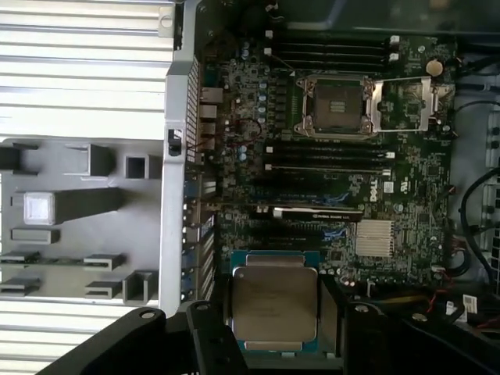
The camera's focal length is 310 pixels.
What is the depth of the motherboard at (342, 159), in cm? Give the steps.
True span ≈ 29.9 cm
Endpoints: (206, 157), (450, 162)
Span in the image = √((450 - 206)² + (162 - 157)²) = 244 px
Depth = focal length × true span / span in the image = 310 × 29.9 / 244 = 38.0 cm
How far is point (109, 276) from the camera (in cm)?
40.1
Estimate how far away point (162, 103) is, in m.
0.40
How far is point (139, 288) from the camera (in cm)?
38.3
